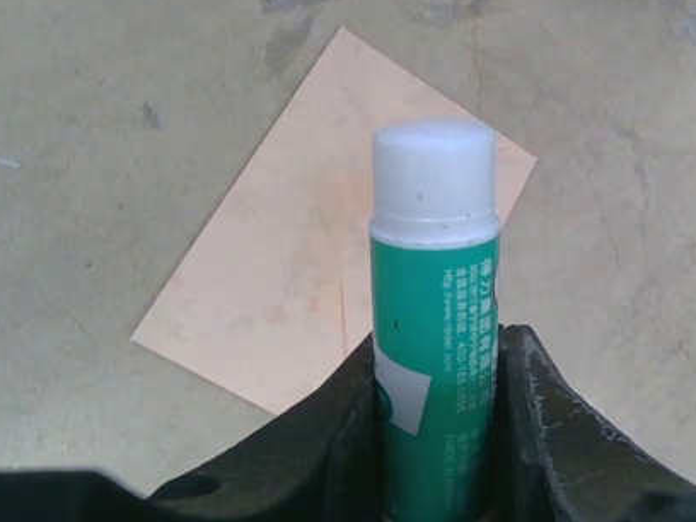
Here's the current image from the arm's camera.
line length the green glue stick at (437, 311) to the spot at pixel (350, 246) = 8.7 inches
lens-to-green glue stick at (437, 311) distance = 4.1 inches
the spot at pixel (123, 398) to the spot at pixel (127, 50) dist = 5.5 inches
